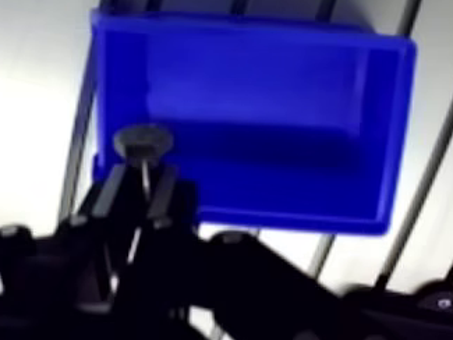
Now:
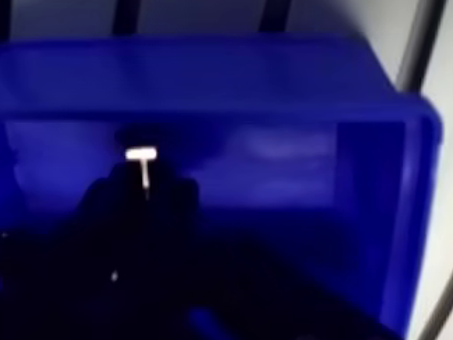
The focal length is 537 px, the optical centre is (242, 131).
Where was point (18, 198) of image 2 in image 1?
[144, 115]
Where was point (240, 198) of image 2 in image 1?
[292, 120]
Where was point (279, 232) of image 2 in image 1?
[313, 145]
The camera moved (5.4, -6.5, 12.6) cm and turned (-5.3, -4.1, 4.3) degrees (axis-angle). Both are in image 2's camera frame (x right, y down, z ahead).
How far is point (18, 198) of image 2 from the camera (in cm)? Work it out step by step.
Same point in image 1: (144, 115)
Lens distortion: too large to triangulate
Depth by eye ≈ 20.7 cm
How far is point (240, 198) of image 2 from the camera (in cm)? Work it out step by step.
Same point in image 1: (292, 120)
Lens distortion: small
Corrected for the turn = (292, 120) rotated by (5.3, 4.1, -4.3) degrees = (329, 65)
Disparity in y = 65 - 198 = -133 px
Pixels from centre = 65 - 131 = -66 px
Depth = (focal length × move down - pixels from centre × move ahead) / disparity = (537 × (-6.5) - (-66) × 12.6) / (-133) = (-3490.5 - (-831.6)) / (-133) = -2658.9 / (-133) = 20.0 cm
